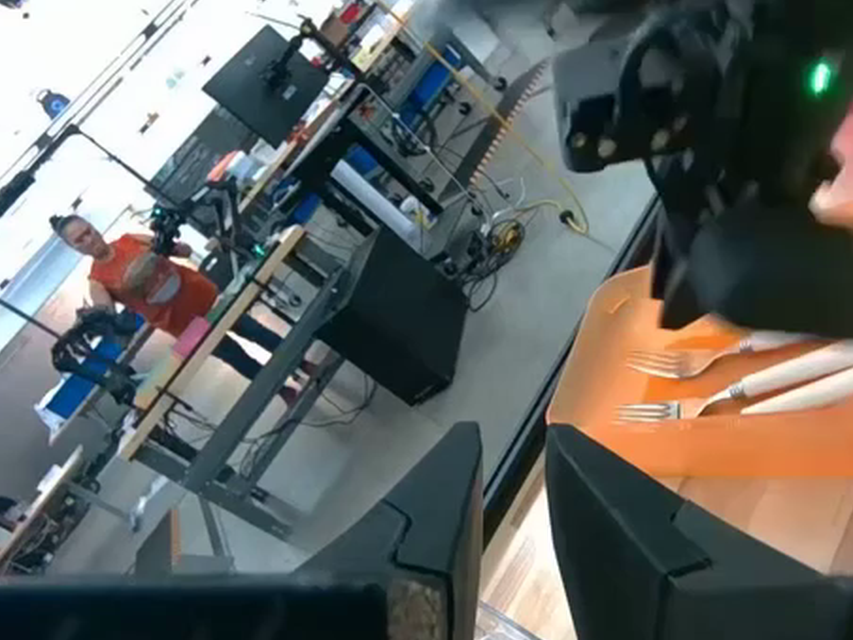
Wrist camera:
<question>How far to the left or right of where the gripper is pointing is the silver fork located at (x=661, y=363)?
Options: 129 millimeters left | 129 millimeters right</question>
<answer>129 millimeters right</answer>
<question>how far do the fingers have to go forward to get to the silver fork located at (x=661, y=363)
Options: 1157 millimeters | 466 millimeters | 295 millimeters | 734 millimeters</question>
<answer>295 millimeters</answer>
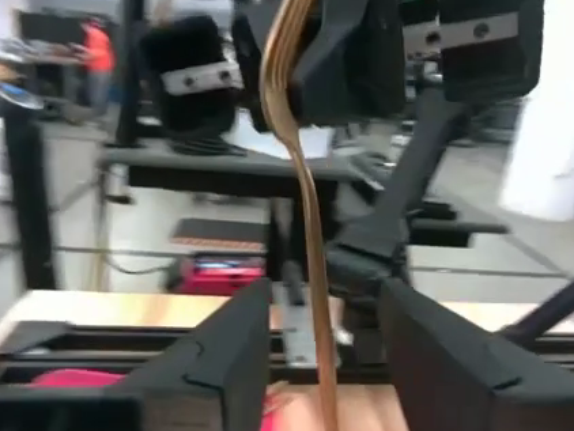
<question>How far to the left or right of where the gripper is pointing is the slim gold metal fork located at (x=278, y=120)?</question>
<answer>13 millimeters left</answer>
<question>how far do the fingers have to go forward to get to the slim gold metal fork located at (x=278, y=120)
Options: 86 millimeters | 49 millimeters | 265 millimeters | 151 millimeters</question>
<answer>49 millimeters</answer>
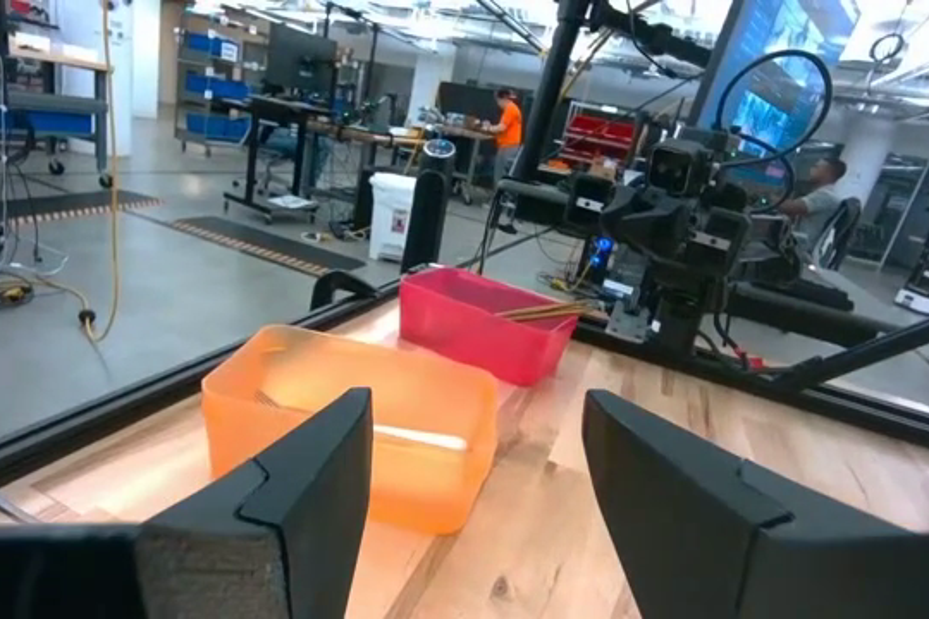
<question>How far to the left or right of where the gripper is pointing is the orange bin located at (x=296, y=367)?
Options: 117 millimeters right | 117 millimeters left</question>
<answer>117 millimeters left</answer>
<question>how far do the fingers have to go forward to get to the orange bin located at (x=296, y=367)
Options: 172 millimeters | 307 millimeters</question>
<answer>307 millimeters</answer>
